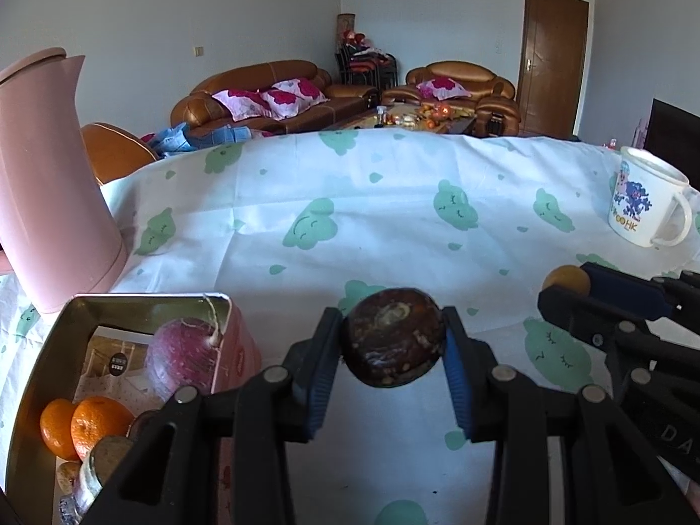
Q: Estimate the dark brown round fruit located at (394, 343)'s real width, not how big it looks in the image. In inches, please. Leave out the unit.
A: 1.5
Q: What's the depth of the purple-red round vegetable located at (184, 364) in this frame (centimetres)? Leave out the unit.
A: 10.6
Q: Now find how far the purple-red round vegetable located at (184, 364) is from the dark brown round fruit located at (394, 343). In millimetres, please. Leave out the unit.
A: 96
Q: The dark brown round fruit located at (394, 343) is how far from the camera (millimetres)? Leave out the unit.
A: 96
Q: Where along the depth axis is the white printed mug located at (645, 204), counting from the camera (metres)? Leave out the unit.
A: 0.252
